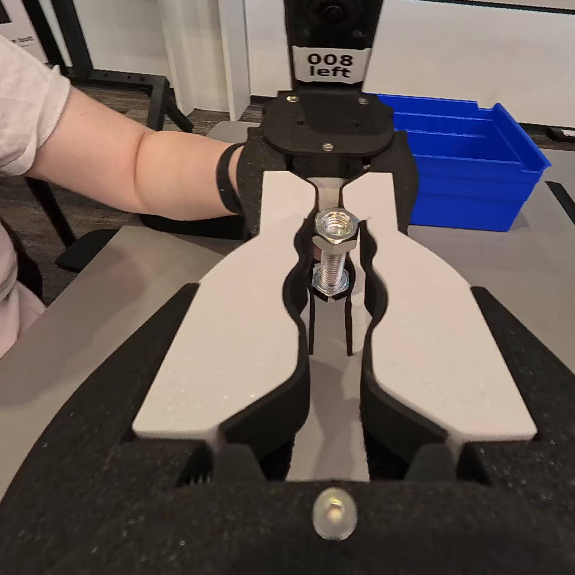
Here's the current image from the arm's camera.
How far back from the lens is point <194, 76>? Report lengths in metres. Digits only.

2.551

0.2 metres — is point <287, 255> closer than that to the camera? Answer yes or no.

Yes

